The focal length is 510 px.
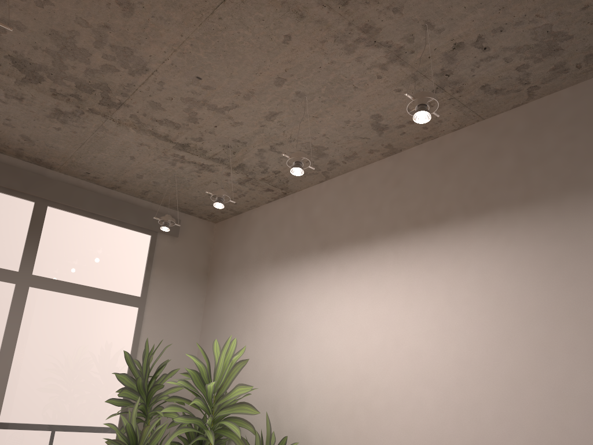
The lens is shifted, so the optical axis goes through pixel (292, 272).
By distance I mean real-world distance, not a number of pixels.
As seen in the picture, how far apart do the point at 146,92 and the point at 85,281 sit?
1981 millimetres

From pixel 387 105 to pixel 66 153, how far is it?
8.30ft

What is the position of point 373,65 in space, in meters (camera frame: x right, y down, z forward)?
(0.41, -1.04, 2.56)

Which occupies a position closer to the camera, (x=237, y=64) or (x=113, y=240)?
(x=237, y=64)

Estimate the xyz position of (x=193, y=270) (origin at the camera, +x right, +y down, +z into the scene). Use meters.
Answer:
(-0.98, -0.02, 5.03)

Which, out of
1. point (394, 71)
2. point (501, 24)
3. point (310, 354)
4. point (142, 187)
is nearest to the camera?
point (501, 24)

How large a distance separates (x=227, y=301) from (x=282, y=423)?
1.41m

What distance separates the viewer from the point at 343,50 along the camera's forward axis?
248 cm

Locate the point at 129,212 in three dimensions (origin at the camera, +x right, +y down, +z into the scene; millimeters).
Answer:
(-1483, -538, 4641)

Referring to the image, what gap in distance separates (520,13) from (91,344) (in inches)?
151

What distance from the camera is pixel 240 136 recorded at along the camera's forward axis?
11.2 ft

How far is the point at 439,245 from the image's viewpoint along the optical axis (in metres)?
2.98

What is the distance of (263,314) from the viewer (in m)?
4.22

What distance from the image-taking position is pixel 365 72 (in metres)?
2.63

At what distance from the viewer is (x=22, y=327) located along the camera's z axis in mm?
4019

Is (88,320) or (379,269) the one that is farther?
(88,320)

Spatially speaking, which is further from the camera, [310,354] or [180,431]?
[310,354]

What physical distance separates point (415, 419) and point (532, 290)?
0.95m

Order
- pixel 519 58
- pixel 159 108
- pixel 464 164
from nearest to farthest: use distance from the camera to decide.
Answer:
pixel 519 58 → pixel 464 164 → pixel 159 108

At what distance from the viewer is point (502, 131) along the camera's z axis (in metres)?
2.82

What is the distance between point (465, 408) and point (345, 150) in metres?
1.82

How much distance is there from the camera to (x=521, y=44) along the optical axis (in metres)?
2.32

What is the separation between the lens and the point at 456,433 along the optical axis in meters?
2.63
